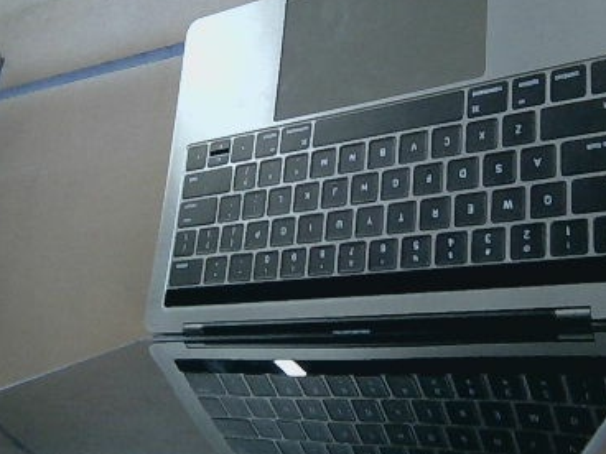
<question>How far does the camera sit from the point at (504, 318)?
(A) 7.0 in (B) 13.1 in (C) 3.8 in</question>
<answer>B</answer>
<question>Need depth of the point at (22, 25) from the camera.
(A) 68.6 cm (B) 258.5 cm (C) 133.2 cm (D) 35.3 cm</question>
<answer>A</answer>
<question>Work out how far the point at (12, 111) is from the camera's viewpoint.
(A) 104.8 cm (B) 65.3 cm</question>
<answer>B</answer>
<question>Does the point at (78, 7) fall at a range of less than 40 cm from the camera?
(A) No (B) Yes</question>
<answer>A</answer>
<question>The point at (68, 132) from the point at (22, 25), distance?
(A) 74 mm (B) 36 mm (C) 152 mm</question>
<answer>C</answer>
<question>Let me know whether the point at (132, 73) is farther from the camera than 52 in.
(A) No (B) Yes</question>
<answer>A</answer>
